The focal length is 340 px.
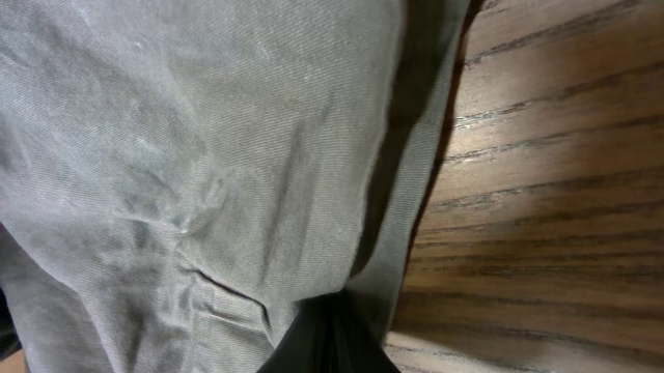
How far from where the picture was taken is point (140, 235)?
129 millimetres

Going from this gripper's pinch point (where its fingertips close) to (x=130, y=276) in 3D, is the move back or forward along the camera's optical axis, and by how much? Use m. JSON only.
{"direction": "forward", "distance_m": 0.044}

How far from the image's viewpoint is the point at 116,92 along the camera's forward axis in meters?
0.11

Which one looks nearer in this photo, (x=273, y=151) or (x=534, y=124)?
(x=534, y=124)

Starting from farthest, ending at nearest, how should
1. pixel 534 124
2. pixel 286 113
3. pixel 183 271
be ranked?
pixel 183 271
pixel 286 113
pixel 534 124

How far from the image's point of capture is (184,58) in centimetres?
9.3

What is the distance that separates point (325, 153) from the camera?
0.08 meters

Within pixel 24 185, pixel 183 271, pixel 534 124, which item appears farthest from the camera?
pixel 24 185

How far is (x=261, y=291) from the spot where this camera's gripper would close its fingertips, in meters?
0.02

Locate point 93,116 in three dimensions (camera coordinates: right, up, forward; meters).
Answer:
(-0.082, 0.024, 0.117)

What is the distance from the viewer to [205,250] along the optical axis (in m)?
0.11

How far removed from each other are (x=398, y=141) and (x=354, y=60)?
0.067ft

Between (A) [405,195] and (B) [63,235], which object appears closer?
(A) [405,195]

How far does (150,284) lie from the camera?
13.4 centimetres

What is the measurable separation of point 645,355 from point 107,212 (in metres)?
0.17

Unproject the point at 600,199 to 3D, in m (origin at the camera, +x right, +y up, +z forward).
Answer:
(0.050, -0.003, 0.061)

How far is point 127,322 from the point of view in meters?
0.15

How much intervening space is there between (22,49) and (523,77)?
15.8 cm

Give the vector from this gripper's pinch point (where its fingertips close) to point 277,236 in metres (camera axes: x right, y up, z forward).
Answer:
(-0.015, 0.020, 0.002)

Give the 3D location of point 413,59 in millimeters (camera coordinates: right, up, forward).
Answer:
(18, 26, 70)

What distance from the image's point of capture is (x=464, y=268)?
7.8cm

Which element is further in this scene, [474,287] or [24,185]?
[24,185]

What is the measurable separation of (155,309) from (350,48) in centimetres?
12.8

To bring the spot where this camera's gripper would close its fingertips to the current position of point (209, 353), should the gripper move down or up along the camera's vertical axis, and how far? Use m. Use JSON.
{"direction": "down", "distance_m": 0.030}

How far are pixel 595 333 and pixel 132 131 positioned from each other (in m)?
0.14

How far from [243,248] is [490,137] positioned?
7.5 centimetres

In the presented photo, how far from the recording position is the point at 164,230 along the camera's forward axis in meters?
0.12
